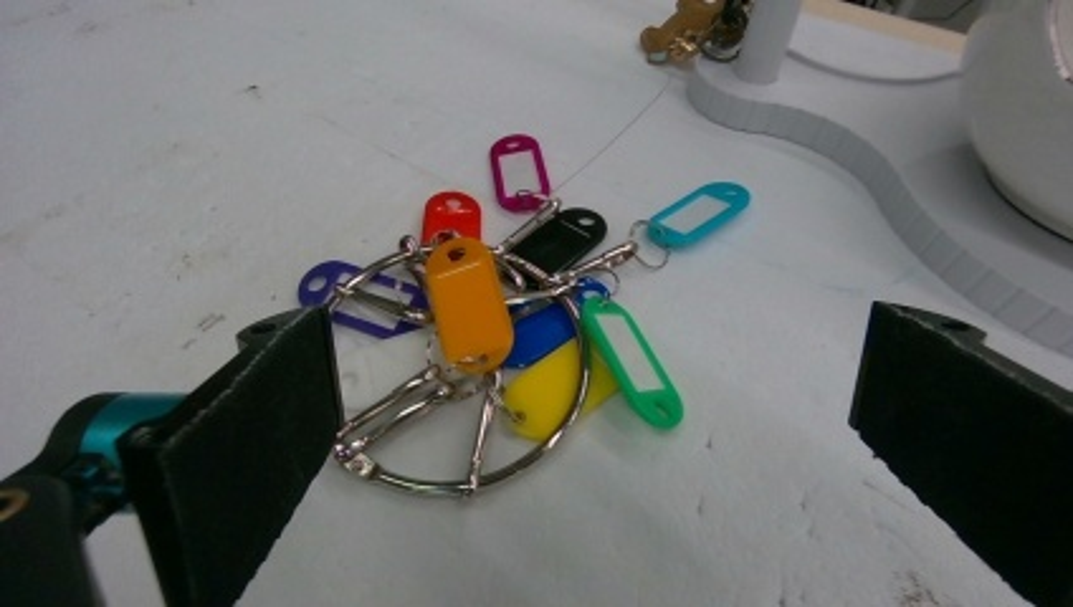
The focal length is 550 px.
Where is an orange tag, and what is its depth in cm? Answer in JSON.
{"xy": [469, 302], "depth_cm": 16.4}
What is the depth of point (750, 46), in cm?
24.5
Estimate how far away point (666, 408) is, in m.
0.160
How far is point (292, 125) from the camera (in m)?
0.252
